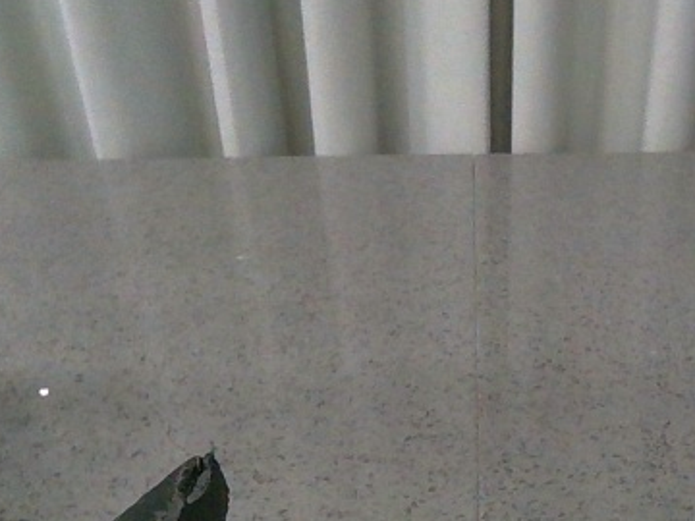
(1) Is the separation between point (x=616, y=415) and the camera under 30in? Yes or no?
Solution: yes
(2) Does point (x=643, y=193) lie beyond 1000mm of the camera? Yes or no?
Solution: no
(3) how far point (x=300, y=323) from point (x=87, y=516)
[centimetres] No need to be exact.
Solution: Roughly 16cm.
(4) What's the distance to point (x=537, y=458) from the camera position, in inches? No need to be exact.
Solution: That's 13in.
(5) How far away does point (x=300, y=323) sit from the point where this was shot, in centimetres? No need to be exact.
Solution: The depth is 44cm.
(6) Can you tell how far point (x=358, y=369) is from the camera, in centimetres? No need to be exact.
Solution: About 39cm from the camera.
